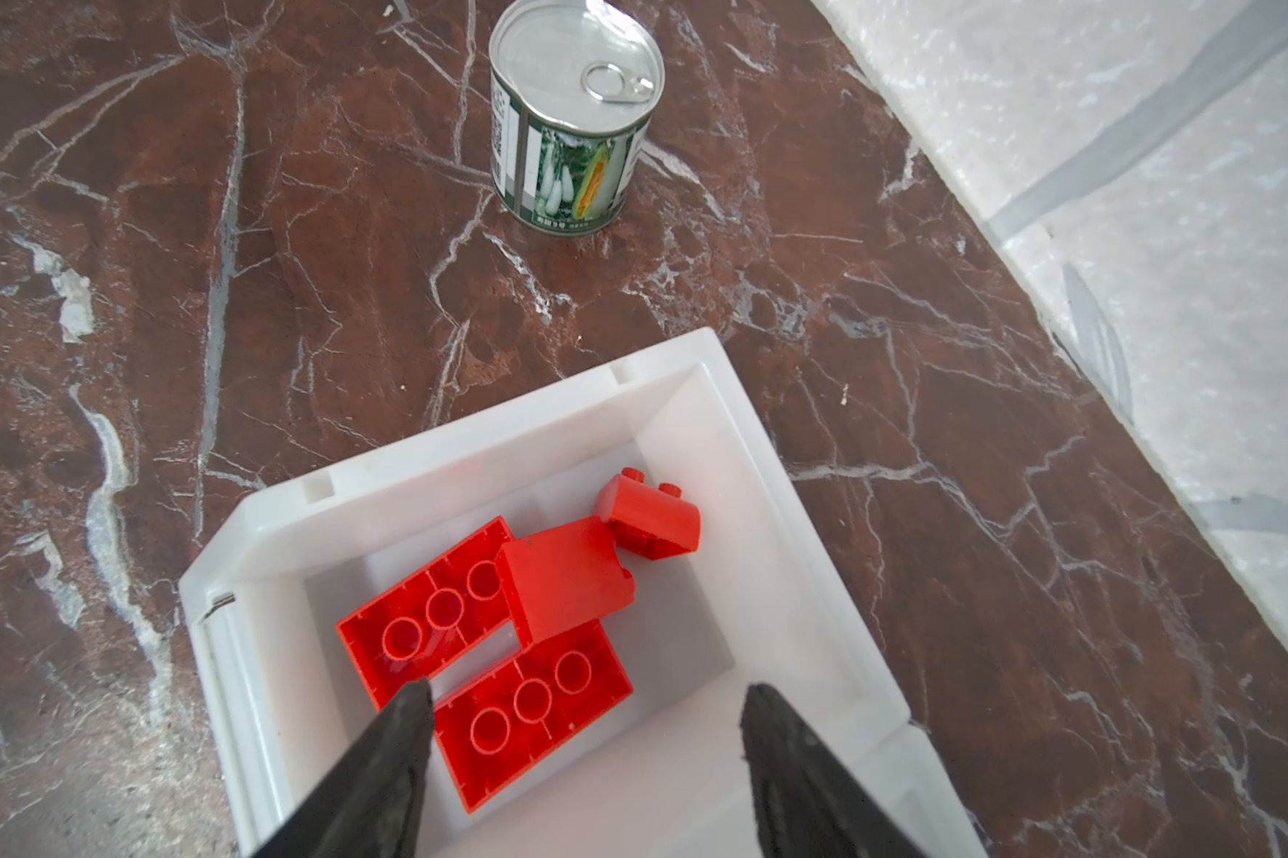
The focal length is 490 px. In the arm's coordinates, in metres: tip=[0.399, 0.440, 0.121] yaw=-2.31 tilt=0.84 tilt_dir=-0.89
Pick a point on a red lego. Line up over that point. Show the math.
Red lego: at (538, 698)
Spot straight below the gripper: (534, 666)
Gap right in the image ≈ 0.002 m
Gap up in the image ≈ -0.009 m
Image right, in the arm's axes = (cos(yaw), sin(yaw)) = (cos(-2.31), sin(-2.31)) = (-0.674, -0.739)
Image up, in the arm's axes = (-sin(yaw), cos(yaw)) = (0.739, -0.674)
Move = gap right × image right + gap up × image up = 0.002 × (-0.674, -0.739) + (-0.009) × (0.739, -0.674) = (-0.008, 0.005) m
Goal = tip + move = (0.399, 0.440) + (-0.008, 0.005) = (0.391, 0.445) m
Length of the move = √((-0.008)² + 0.005²) = 0.009 m
Lined up to begin with (within 0.02 m)? 0.009 < 0.02, so yes
